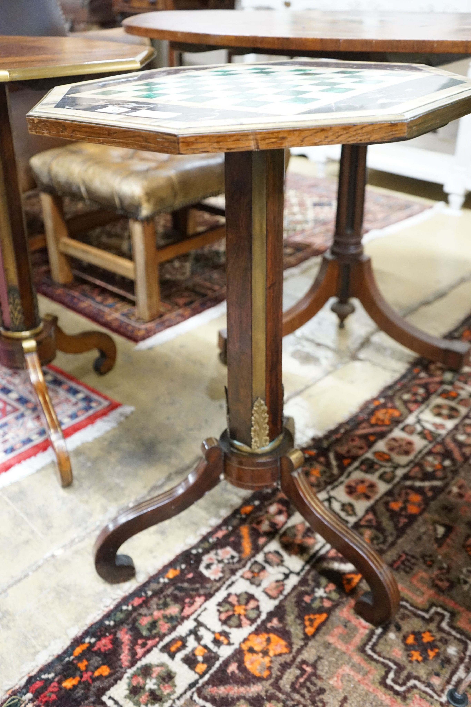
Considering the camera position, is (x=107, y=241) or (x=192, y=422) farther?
(x=107, y=241)

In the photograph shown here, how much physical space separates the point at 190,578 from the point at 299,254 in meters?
1.67

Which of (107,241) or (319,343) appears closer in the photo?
(319,343)

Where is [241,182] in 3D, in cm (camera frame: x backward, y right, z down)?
(-90, 1, -25)

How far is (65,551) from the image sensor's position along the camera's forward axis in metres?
1.21

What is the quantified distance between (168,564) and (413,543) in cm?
48

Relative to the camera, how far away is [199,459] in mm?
1278

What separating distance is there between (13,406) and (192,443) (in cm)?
51

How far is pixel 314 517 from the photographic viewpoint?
1.11m

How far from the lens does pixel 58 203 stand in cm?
221

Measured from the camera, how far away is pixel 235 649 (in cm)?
102

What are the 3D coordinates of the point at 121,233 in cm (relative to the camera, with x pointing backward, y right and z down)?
(-271, -49, -52)

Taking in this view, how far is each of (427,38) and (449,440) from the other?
0.89 metres

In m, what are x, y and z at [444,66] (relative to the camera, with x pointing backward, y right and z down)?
(-3.10, 1.03, -1.42)

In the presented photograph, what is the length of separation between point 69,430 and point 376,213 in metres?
2.02

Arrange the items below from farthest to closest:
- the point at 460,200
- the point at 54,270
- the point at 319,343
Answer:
the point at 460,200 > the point at 54,270 > the point at 319,343

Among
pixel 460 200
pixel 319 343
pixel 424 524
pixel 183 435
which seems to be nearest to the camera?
pixel 424 524

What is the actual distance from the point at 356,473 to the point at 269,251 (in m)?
0.67

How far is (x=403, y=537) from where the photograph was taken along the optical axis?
1238 millimetres

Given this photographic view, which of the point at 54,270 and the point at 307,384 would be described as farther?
the point at 54,270

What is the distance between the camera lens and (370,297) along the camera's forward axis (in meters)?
1.81

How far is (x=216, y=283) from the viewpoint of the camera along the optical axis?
2.34m

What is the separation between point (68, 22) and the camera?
3.84 m
